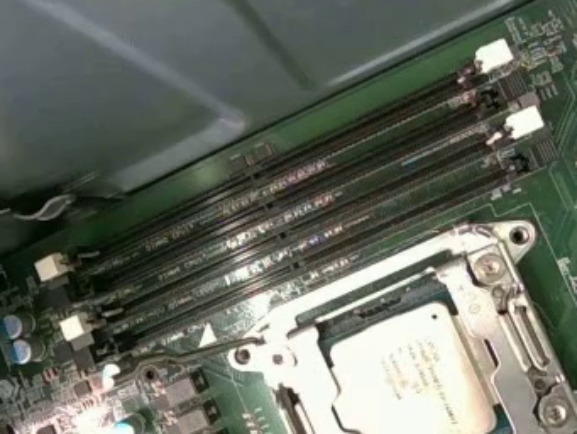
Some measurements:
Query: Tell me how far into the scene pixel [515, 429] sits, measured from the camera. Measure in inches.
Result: From the lens, pixel [515, 429] is about 7.4 inches away.
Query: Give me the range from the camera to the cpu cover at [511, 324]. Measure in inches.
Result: Looking through the camera, the cpu cover at [511, 324] is about 7.5 inches away.
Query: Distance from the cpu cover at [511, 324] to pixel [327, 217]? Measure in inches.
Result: Pixel [327, 217] and the cpu cover at [511, 324] sit about 2.5 inches from each other.
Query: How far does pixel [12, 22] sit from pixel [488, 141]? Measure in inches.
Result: The segment joining pixel [488, 141] and pixel [12, 22] has a length of 5.3 inches.
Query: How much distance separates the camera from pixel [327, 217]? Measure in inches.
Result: The picture puts pixel [327, 217] at a depth of 8.2 inches.
